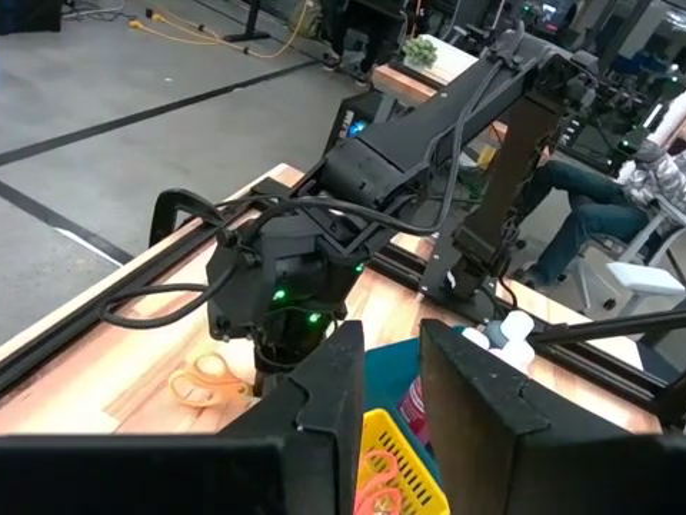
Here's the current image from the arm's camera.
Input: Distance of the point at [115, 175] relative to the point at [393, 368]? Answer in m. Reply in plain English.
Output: They're about 2.13 m apart.
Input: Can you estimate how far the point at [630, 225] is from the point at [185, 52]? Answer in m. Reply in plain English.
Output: Straight line: 3.55 m.
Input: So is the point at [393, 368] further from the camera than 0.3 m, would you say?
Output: Yes
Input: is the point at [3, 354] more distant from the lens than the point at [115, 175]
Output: No
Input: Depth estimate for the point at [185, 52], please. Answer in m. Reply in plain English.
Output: 3.87 m or so.
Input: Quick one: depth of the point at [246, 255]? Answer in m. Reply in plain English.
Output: Roughly 0.32 m.
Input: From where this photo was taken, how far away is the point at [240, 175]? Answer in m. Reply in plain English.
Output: Maybe 2.61 m.
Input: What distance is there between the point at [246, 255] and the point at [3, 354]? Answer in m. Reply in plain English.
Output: About 0.28 m, straight-line.
